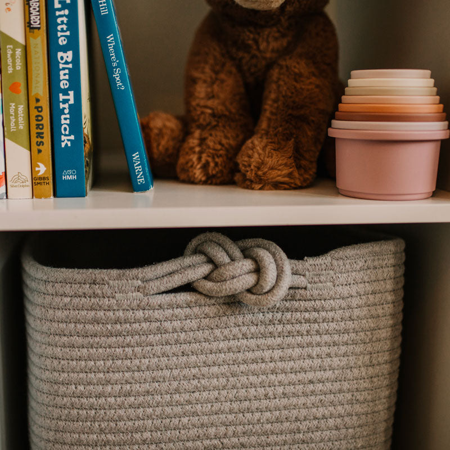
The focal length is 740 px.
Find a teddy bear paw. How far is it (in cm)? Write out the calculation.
Position in the image: (270, 166)
Edges: (236, 158), (314, 176)
Size in the image = sqrt((314 - 236)^2 + (176 - 158)^2) = 80 px
Real size ≈ 6.2 cm
Distance from the camera = focal length * real size / size in the image = 740 * 6.2 / 80 = 57.4 cm
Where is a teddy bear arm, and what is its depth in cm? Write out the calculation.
Position in the image: (293, 114)
Edges: (266, 188), (327, 19)
Size in the image = sqrt((327 - 266)^2 + (188 - 19)^2) = 180 px
Real size ≈ 14.2 cm
Distance from the camera = focal length * real size / size in the image = 740 * 14.2 / 180 = 58.4 cm
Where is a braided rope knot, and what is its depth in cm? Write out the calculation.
Position in the image: (243, 269)
Edges: (185, 251), (289, 284)
Size in the image = sqrt((289 - 185)^2 + (284 - 251)^2) = 109 px
Real size ≈ 7.5 cm
Distance from the camera = focal length * real size / size in the image = 740 * 7.5 / 109 = 50.9 cm
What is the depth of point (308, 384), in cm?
54.4
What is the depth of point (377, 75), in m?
0.519
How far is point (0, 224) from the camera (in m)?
0.483
